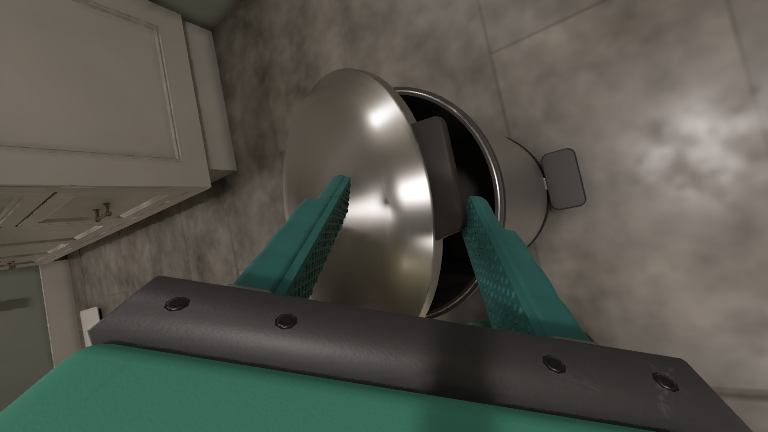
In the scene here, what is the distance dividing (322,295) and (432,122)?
0.19 metres

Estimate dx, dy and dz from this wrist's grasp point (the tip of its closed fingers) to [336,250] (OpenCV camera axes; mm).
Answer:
(-52, 35, 48)

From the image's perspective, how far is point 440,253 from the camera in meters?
0.21

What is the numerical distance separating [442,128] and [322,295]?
192mm

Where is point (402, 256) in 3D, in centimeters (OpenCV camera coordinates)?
(1.2, 2.7, 21.6)

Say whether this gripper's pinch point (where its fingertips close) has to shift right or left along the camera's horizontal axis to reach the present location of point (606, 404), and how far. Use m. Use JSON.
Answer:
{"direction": "right", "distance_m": 0.028}

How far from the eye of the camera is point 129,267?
5.112ft

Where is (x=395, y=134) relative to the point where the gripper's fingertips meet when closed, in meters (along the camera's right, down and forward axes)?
(-0.007, -0.045, 0.006)

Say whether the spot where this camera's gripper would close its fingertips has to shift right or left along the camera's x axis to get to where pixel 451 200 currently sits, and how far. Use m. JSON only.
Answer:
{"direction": "right", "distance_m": 0.025}

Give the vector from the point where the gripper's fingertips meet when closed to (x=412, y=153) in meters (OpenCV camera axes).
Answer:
(0.004, -0.032, 0.001)

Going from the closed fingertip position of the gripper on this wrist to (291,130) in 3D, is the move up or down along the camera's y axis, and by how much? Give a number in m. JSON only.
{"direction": "up", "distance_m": 0.078}

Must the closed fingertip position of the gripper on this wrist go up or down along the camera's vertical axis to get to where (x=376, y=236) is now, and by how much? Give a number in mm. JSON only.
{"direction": "down", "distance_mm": 22}

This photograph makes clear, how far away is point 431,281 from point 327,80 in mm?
185

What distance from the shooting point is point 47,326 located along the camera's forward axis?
6.321 feet

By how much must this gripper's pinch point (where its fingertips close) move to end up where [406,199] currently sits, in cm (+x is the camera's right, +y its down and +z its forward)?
(0.0, -0.3, 0.1)

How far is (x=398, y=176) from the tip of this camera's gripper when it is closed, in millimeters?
18

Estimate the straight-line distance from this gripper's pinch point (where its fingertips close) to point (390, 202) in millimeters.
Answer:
12

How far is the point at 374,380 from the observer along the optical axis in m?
0.06

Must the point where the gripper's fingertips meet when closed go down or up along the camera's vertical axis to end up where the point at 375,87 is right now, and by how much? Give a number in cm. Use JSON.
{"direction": "up", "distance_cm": 8.3}

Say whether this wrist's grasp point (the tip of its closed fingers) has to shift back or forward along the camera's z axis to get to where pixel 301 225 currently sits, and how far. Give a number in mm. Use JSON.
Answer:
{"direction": "back", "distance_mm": 73}
